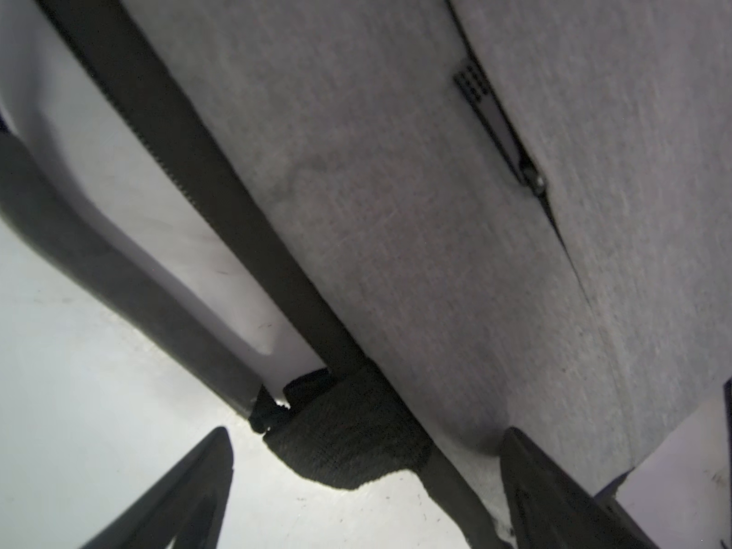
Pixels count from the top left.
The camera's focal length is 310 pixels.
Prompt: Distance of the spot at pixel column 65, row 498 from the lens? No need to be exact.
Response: about 0.12 metres

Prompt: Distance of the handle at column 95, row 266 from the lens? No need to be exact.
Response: about 0.10 metres

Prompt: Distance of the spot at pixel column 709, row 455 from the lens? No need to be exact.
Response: about 0.22 metres

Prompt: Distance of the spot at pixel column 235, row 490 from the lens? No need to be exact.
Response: about 0.13 metres

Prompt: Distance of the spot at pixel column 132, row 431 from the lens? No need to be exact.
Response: about 0.12 metres

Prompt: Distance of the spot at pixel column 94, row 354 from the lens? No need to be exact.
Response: about 0.11 metres

